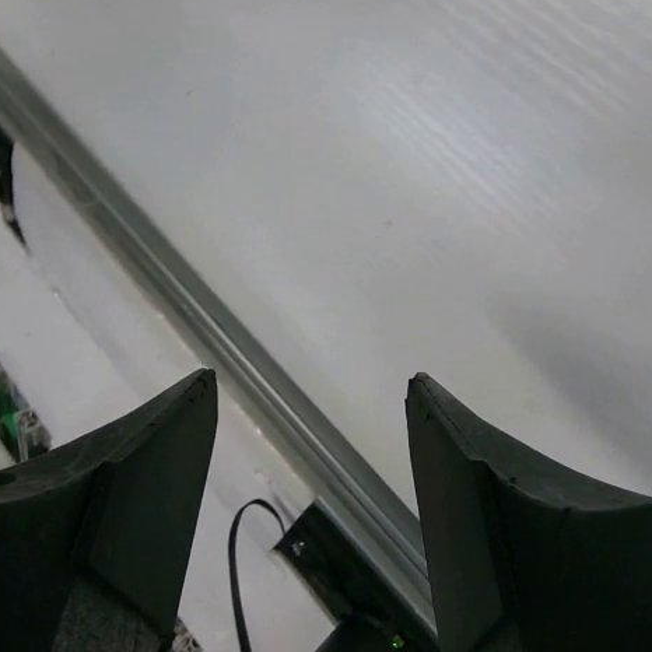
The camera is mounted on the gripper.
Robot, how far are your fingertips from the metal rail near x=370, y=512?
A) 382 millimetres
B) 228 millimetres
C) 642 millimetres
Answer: B)
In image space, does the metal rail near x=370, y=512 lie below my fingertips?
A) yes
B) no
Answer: A)
